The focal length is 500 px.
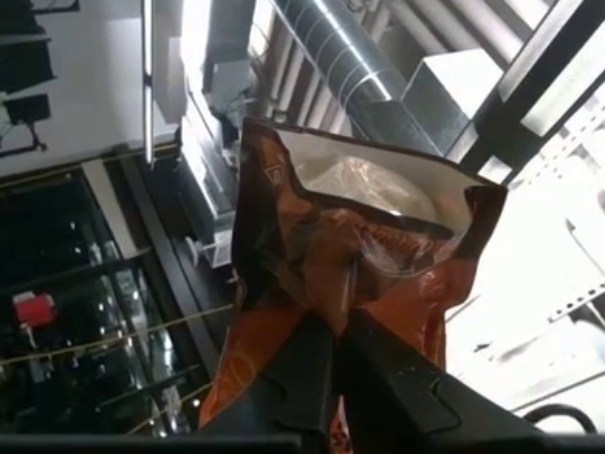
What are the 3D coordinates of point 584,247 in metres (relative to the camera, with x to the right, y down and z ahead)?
(0.881, 0.064, 1.572)

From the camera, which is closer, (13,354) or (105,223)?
(13,354)

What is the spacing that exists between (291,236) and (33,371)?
16.108 ft

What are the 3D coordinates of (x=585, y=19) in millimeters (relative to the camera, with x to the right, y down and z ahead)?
(618, -452, 1113)

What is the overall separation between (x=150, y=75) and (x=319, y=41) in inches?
107.27

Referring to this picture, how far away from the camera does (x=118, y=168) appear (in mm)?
5800

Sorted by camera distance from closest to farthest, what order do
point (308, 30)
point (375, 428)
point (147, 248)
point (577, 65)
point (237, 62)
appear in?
point (375, 428) < point (577, 65) < point (308, 30) < point (237, 62) < point (147, 248)

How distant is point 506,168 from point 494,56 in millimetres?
843

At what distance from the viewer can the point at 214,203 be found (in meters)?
4.994

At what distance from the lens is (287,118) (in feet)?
12.595

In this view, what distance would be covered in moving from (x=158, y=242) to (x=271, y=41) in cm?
264.2

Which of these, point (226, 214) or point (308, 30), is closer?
point (308, 30)

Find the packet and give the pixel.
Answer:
(347, 228)

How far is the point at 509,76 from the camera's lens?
4.363 ft

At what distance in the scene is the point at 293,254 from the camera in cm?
9.9

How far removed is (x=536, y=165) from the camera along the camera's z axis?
195.4cm

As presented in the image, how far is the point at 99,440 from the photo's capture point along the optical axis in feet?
0.113

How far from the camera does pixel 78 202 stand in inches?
215.60
